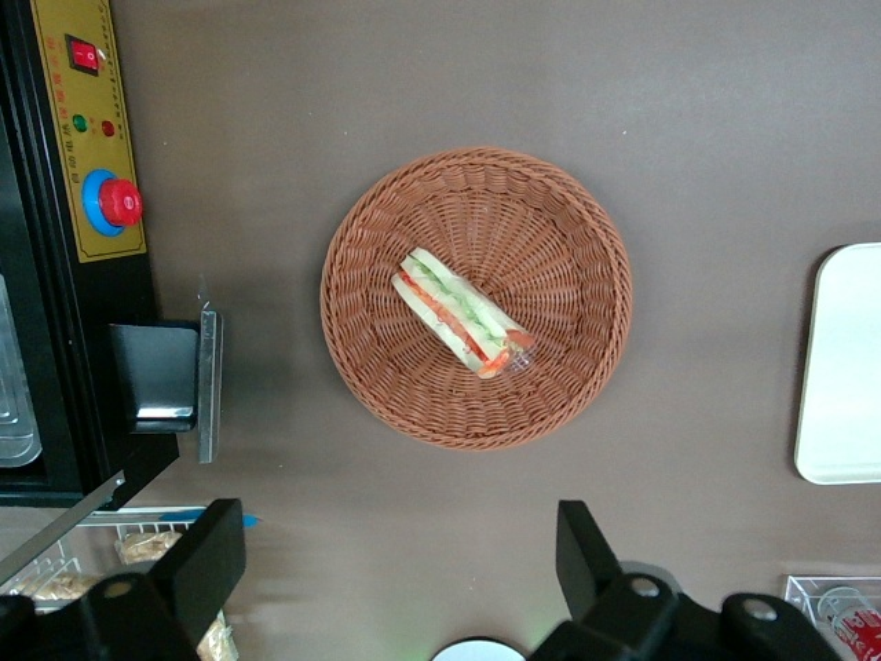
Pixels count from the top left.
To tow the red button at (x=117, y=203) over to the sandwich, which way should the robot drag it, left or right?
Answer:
right
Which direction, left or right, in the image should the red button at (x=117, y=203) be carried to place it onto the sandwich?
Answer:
right
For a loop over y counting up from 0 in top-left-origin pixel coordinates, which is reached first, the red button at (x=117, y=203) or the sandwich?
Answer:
the red button
